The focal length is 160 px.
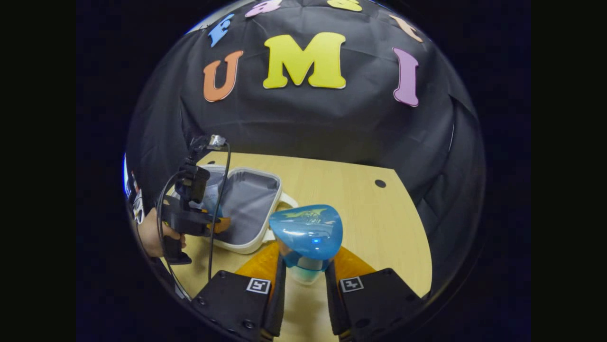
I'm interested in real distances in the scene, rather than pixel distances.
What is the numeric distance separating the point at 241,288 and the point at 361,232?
417mm

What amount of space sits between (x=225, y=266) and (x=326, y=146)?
2.294 ft

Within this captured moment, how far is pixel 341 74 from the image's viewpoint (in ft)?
1.620

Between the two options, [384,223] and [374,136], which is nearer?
[384,223]

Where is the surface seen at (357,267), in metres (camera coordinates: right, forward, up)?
(0.038, 0.087, -0.063)

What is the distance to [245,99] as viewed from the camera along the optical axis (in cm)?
63.0

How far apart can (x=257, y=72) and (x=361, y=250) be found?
0.886 metres

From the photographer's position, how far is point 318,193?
56.3cm

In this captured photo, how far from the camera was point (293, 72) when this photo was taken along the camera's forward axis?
52.2 cm

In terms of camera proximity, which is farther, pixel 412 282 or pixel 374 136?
pixel 374 136

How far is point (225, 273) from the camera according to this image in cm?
7.0

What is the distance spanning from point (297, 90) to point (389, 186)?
2.055 ft

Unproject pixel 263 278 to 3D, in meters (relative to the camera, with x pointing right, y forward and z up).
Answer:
(-0.024, 0.077, -0.065)

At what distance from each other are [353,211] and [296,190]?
8.64 inches

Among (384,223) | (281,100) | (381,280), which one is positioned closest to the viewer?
(381,280)

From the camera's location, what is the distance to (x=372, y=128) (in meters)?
0.633

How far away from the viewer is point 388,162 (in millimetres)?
731

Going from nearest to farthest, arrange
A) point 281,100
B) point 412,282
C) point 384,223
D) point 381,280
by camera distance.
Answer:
point 381,280, point 412,282, point 384,223, point 281,100

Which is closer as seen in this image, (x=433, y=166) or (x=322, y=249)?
(x=322, y=249)

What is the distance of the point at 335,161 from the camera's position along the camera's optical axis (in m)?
0.748

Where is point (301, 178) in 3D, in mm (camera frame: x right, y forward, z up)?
(-1, 633, 33)

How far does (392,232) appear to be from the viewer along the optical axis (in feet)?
1.299

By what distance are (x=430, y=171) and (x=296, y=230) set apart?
1.001m
